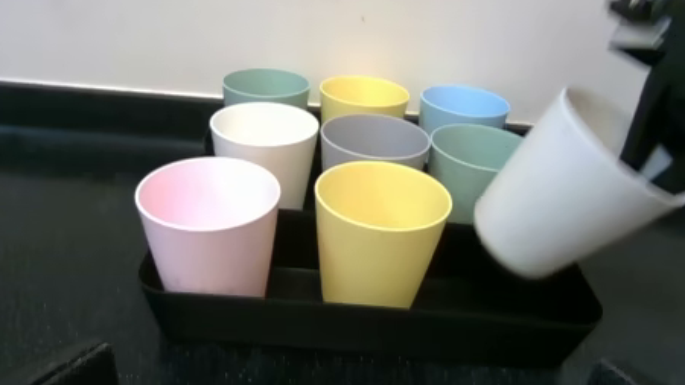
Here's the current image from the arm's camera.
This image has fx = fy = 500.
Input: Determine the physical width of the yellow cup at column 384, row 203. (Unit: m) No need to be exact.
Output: approximately 0.07 metres
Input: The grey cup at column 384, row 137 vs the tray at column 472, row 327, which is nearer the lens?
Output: the tray
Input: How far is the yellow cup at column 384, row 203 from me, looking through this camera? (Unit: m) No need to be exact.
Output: approximately 0.31 metres
